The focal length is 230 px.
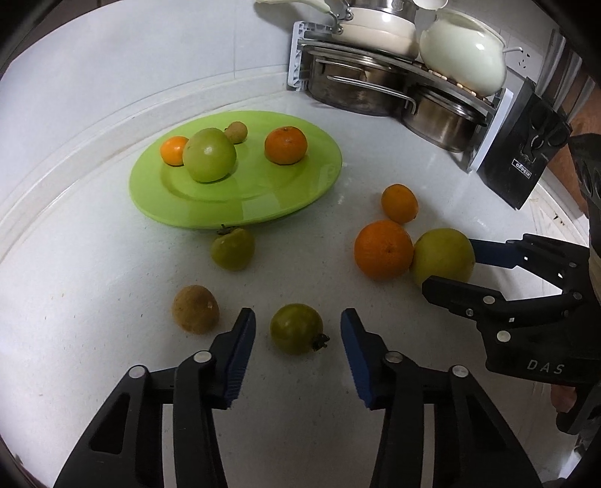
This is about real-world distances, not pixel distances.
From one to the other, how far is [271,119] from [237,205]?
0.17 meters

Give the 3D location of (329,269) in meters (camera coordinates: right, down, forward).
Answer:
(0.022, 0.011, 0.163)

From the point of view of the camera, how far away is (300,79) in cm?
39.3

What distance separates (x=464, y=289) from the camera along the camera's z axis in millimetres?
103

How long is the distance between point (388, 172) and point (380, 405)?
0.825 ft

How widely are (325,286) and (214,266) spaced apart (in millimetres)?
78

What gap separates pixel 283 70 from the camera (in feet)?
1.25

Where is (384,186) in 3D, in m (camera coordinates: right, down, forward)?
(0.093, -0.073, 0.229)

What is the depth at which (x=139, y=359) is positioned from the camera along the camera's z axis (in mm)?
111

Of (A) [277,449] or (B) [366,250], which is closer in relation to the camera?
(A) [277,449]

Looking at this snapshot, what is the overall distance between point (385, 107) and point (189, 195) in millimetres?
391

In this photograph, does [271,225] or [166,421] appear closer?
[166,421]

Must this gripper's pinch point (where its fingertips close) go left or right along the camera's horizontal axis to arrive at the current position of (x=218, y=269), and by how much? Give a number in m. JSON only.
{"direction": "left", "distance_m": 0.055}

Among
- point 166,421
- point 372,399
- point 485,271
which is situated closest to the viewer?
point 372,399

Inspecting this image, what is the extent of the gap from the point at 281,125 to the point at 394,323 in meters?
0.26

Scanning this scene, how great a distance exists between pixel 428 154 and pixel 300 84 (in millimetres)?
310

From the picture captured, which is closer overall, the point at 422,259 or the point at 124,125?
the point at 422,259

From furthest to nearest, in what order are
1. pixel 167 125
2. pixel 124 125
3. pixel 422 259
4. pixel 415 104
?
1. pixel 415 104
2. pixel 167 125
3. pixel 124 125
4. pixel 422 259

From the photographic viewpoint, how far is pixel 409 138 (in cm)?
32.8

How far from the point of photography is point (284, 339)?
0.11 metres

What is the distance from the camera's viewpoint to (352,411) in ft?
0.35

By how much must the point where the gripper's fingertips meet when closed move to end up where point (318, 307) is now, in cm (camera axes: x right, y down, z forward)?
(1.4, -0.1, 1.5)

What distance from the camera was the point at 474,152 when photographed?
27.0 cm

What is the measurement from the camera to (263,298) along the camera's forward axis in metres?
0.15

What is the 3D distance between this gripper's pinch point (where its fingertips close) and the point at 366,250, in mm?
58

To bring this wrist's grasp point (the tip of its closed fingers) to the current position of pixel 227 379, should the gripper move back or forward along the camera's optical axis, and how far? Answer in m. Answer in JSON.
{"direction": "back", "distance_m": 0.064}

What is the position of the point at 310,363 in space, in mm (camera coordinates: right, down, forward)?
(8, 64, 124)
